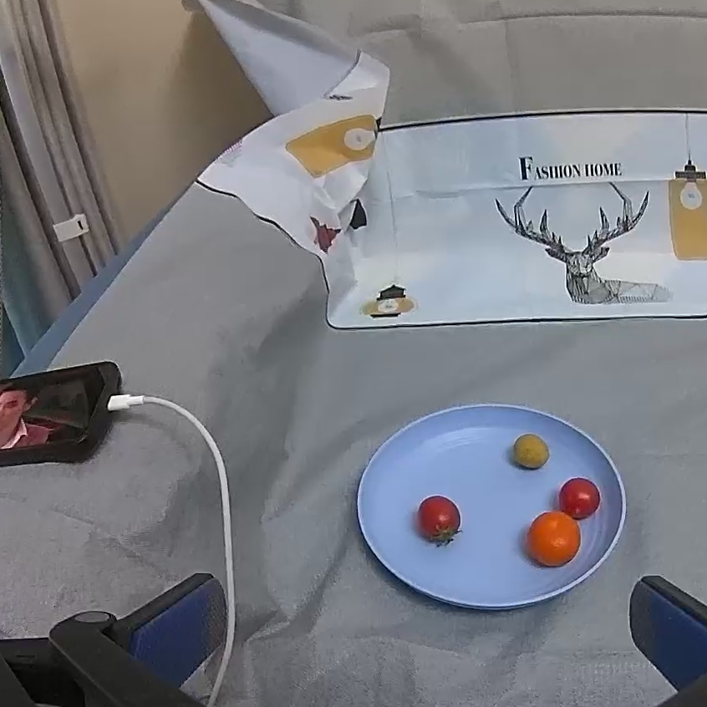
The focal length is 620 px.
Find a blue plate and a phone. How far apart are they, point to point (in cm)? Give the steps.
Blue plate: at (475, 583), depth ~ 41.2 cm
Phone: at (17, 419), depth ~ 31.7 cm
Difference in the image plane ~ 30.2 cm
Depth difference = 41.2 - 31.7 = 9.5 cm
Straight-line distance = sqrt(difference in the image plane**2 + depth difference**2) = sqrt(30.2**2 + 9.5**2) = 31.7 cm
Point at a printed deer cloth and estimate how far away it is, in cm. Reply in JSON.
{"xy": [701, 240], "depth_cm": 70.9}
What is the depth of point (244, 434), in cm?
43.7
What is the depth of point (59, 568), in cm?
26.6
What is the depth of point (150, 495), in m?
0.326
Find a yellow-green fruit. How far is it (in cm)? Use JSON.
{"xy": [531, 450], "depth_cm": 48.3}
